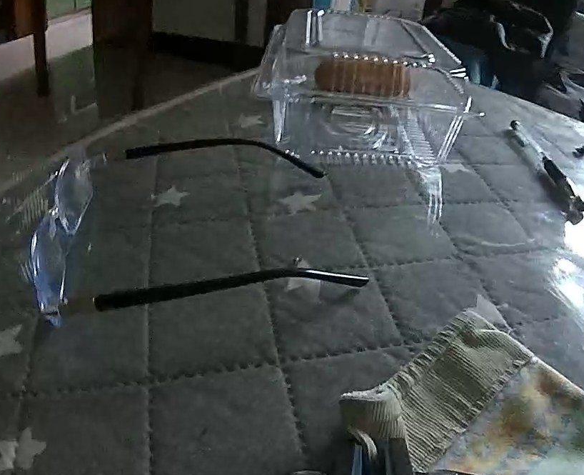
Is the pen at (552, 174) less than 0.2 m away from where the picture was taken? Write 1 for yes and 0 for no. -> 0
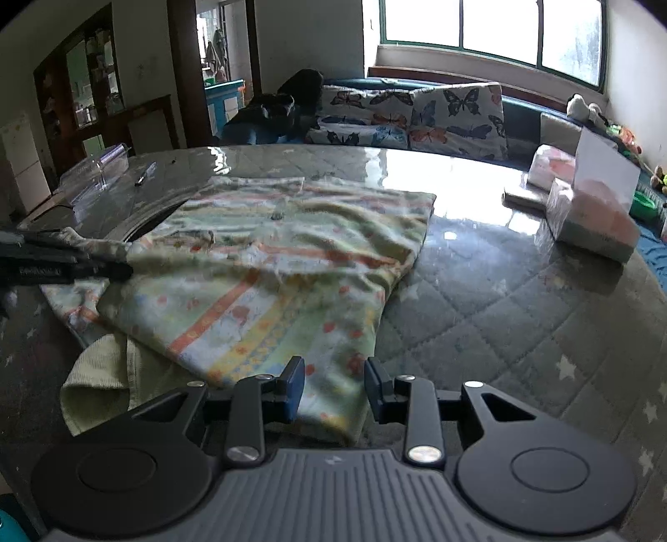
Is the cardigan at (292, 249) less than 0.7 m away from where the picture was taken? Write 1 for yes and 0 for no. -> 1
